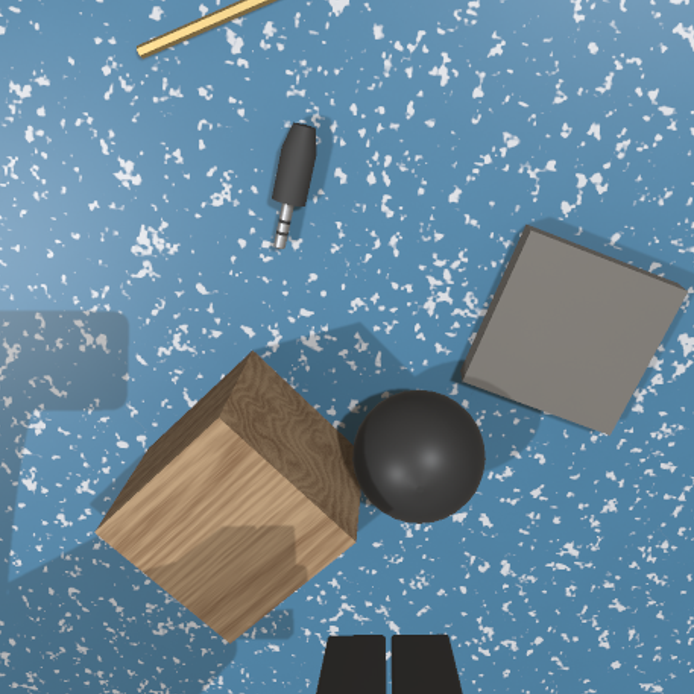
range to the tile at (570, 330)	234 millimetres
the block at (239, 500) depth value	213 millimetres
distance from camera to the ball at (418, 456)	220 millimetres
